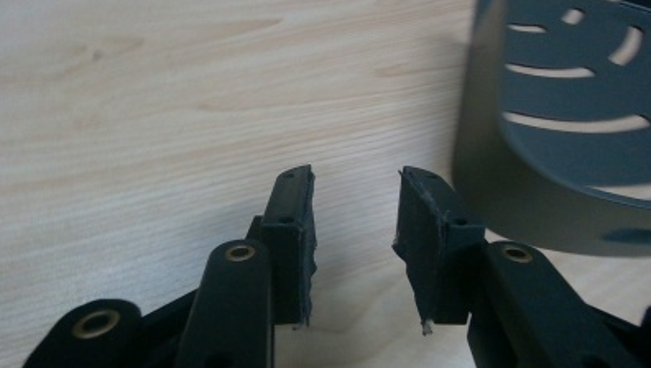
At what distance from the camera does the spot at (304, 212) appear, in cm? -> Roughly 8.1 cm.
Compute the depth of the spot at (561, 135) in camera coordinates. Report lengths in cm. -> It's 18.0 cm away.
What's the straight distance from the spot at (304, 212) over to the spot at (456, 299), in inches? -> It's about 1.5 in.
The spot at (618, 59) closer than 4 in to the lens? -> No.
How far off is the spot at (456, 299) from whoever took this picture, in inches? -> About 3.1 in.
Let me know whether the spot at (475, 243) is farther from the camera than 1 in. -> Yes.
